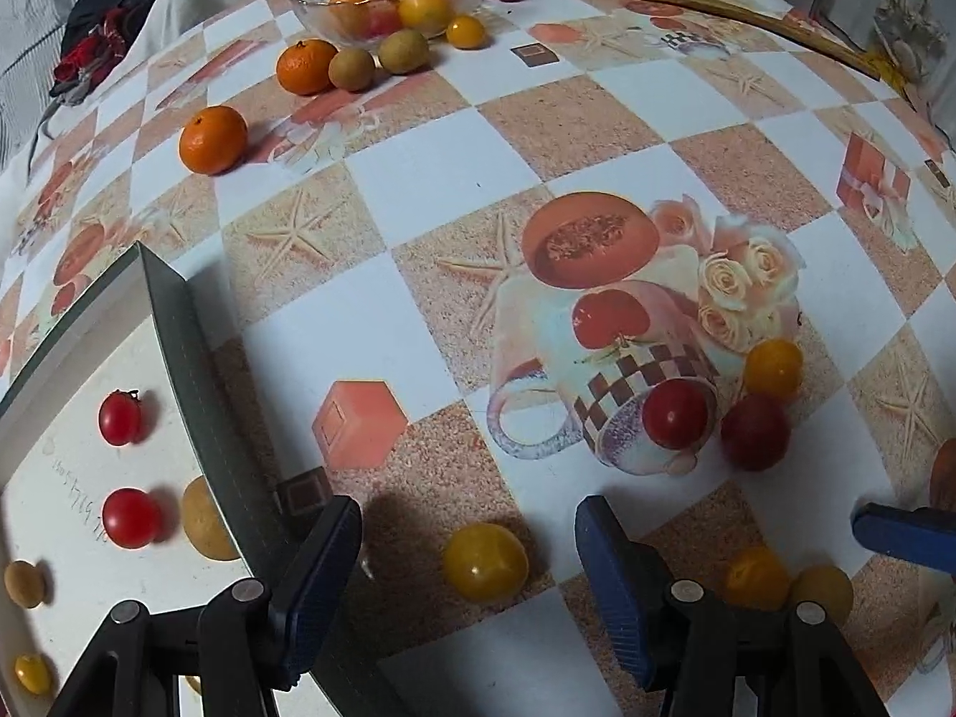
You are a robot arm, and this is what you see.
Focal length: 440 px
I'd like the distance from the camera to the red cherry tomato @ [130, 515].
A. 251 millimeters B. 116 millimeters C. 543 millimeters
B.
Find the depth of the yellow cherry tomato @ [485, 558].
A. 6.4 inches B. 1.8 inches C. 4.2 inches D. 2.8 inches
C.
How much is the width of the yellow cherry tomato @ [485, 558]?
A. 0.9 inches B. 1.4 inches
A.
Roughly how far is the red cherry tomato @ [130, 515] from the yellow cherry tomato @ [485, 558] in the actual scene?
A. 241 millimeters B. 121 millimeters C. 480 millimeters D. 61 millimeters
B.
